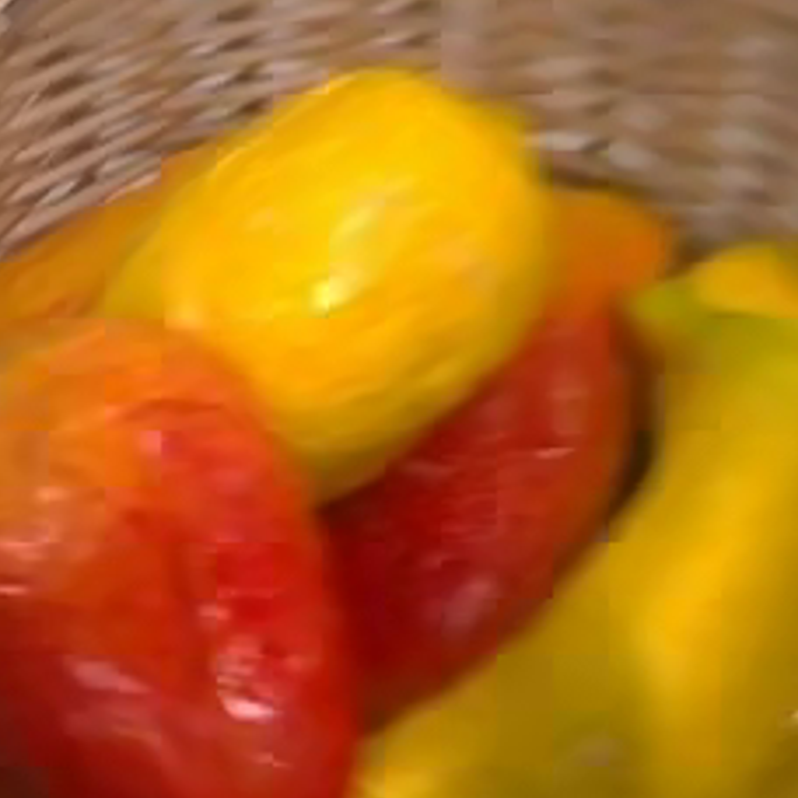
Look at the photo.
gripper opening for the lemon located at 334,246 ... 5.1 cm
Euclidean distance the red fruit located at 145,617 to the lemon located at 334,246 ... 5.8 cm
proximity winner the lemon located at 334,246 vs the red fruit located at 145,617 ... The red fruit
